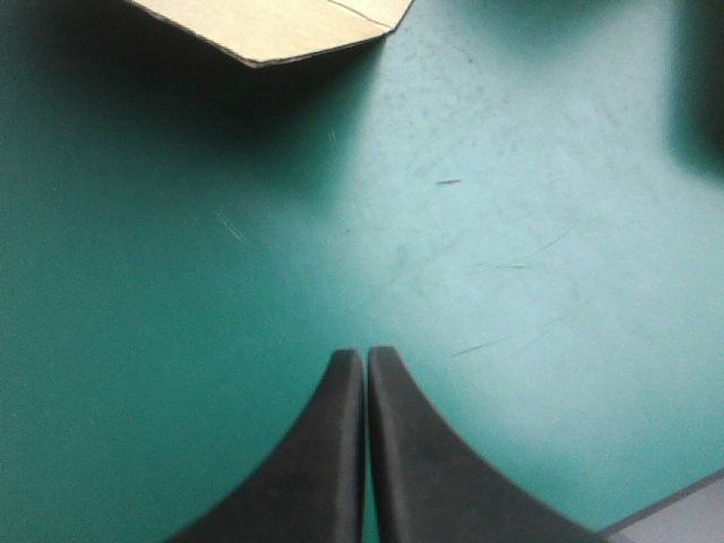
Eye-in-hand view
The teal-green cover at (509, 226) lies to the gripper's right.
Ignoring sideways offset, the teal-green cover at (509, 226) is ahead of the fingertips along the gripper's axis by eighty-nine millimetres.
